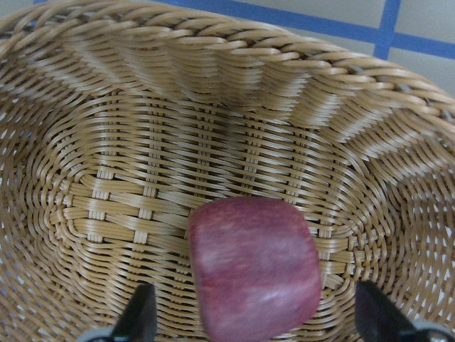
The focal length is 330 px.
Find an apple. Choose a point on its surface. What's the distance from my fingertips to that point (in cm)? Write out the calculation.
Where the fingertips would meet: at (253, 290), depth ~ 16.0 cm
Apple: at (254, 261), depth ~ 17.1 cm
Ahead = object depth - fingertip depth = 17.1 - 16.0 = 1.1 cm
Right of the fingertips ~ 0.2 cm
Down from the fingertips ~ -1.1 cm
Total distance = sqrt(ahead**2 + right**2 + down**2) = sqrt(1.1**2 + 0.2**2 + (-1.1)**2) = 1.6 cm
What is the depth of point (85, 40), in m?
0.168
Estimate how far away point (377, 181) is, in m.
0.226
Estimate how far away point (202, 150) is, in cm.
21.9
